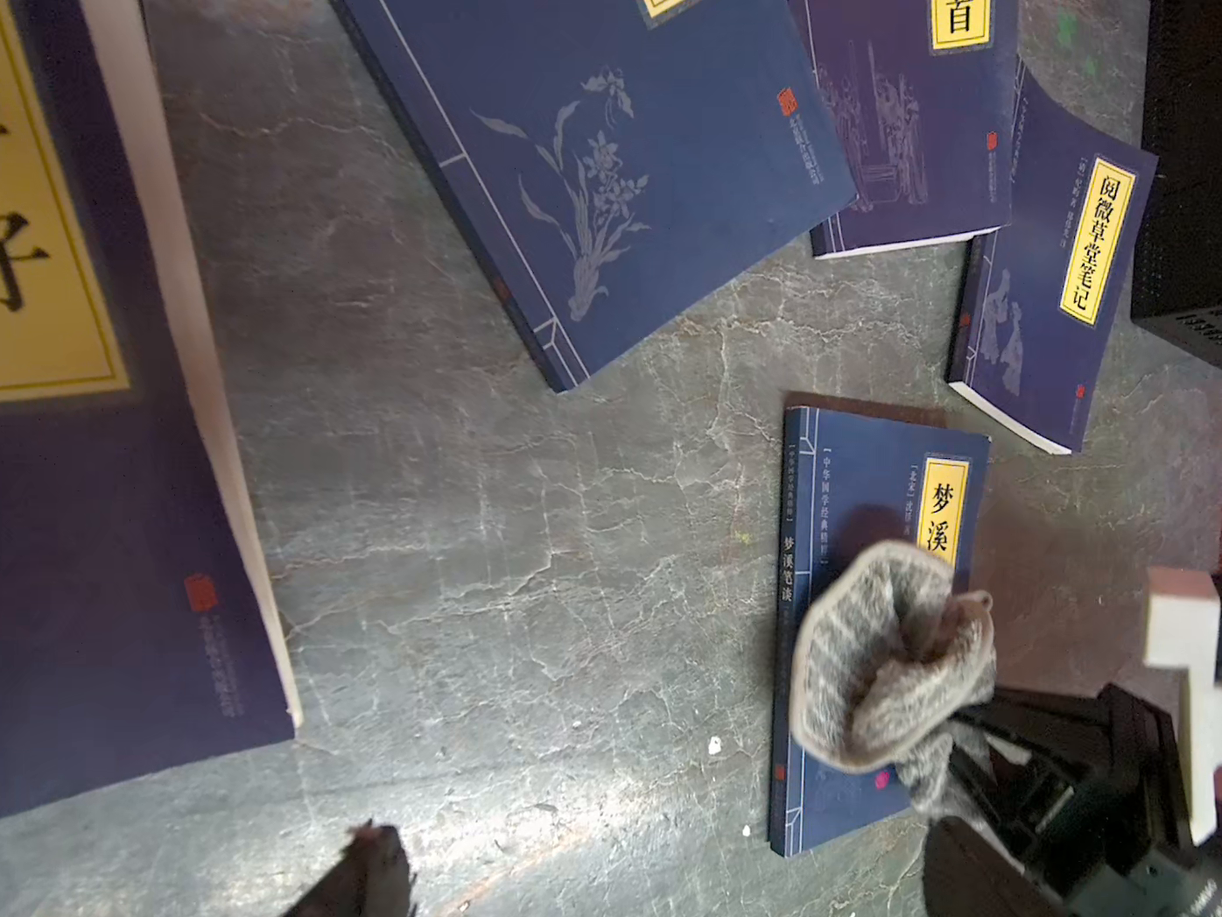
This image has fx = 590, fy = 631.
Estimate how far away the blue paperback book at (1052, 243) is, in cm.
36.3
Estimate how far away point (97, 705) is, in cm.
12.3
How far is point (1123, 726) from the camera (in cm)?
25.7
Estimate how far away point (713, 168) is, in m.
0.207
